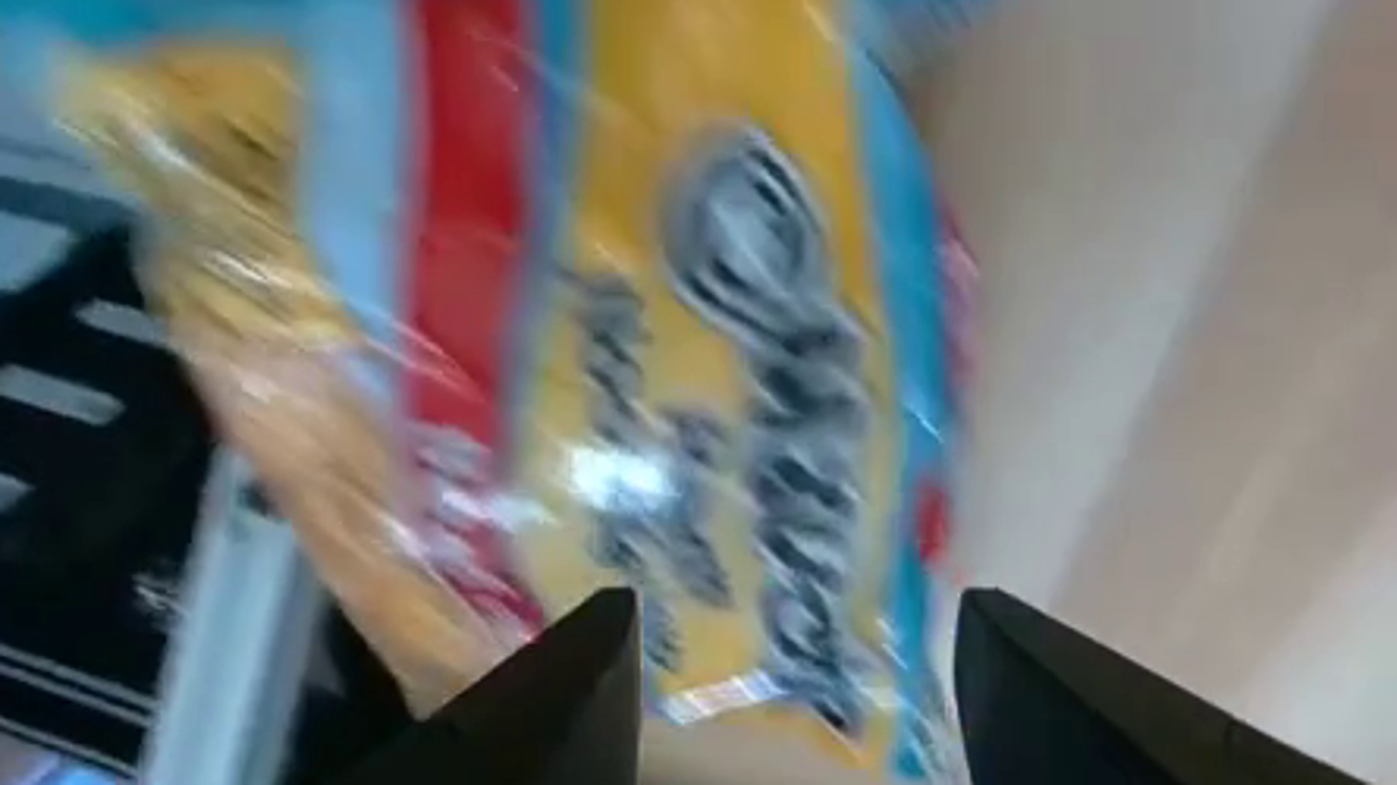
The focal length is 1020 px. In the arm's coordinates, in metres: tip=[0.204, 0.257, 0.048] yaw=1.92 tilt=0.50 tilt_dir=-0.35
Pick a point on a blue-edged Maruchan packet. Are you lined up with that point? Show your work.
Blue-edged Maruchan packet: at (563, 268)
Going straight down, the gripper lands at: (844, 526)
Error right in the picture ~ -0.034 m
Error up in the picture ~ 0.029 m
Picture right, in the arm's axes = (cos(yaw), sin(yaw)) = (cos(1.92), sin(1.92)) = (-0.342, 0.940)
Picture up, in the arm's axes = (-sin(yaw), cos(yaw)) = (-0.940, -0.342)
Move = error right * picture right + error up * picture up = -0.034 * (-0.342, 0.940) + 0.029 * (-0.940, -0.342) = (-0.016, -0.042) m
New position = tip + move = (0.204, 0.257) + (-0.016, -0.042) = (0.188, 0.215) m
Length of the move = sqrt((-0.016)**2 + (-0.042)**2) = 0.045 m
Lined up (within 0.02 m)? 0.045 >= 0.02, so no
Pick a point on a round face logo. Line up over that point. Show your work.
Round face logo: at (745, 240)
Going straight down, the gripper lands at: (844, 526)
Error right in the picture ~ -0.014 m
Error up in the picture ~ 0.035 m
Picture right, in the arm's axes = (cos(yaw), sin(yaw)) = (cos(1.92), sin(1.92)) = (-0.342, 0.940)
Picture up, in the arm's axes = (-sin(yaw), cos(yaw)) = (-0.940, -0.342)
Move = error right * picture right + error up * picture up = -0.014 * (-0.342, 0.940) + 0.035 * (-0.940, -0.342) = (-0.028, -0.025) m
New position = tip + move = (0.204, 0.257) + (-0.028, -0.025) = (0.176, 0.232) m
Length of the move = sqrt((-0.028)**2 + (-0.025)**2) = 0.038 m
Already lined up (within 0.02 m)? 0.038 >= 0.02, so no
